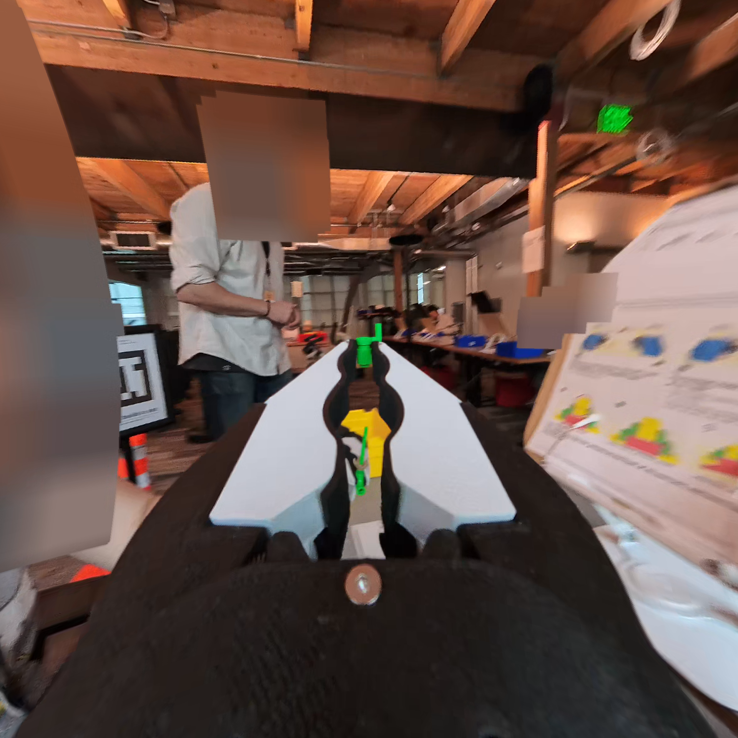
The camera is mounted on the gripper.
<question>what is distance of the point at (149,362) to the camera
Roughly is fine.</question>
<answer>Depth: 0.90m.</answer>
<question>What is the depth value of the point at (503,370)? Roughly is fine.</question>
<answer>I'd say 2.51m.</answer>
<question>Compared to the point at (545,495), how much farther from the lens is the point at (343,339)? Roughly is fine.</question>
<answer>It's 3.12m farther away.</answer>
